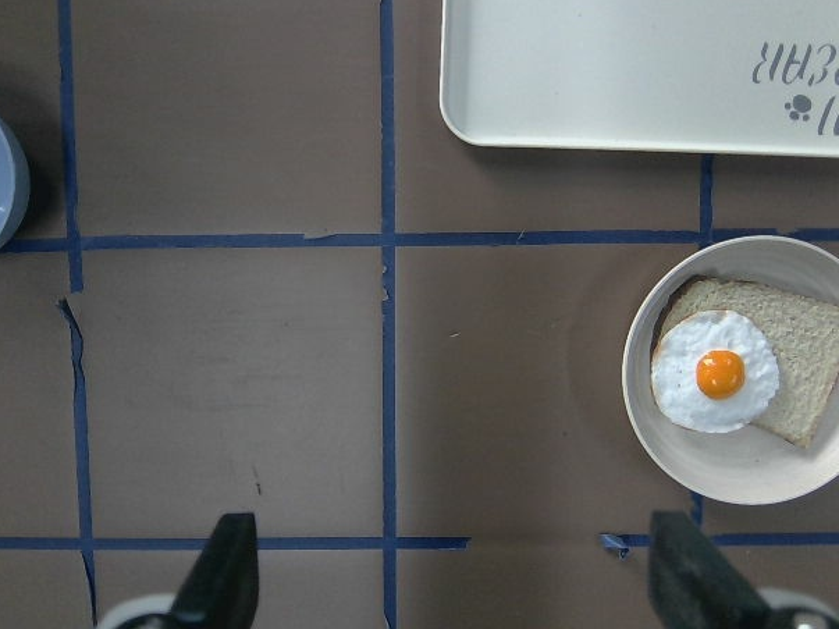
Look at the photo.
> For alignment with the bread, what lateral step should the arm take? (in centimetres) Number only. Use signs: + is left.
-28.5
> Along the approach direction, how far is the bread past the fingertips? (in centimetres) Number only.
32.3
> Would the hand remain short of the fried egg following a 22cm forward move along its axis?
Yes
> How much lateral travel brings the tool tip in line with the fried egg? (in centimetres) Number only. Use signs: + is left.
-21.4
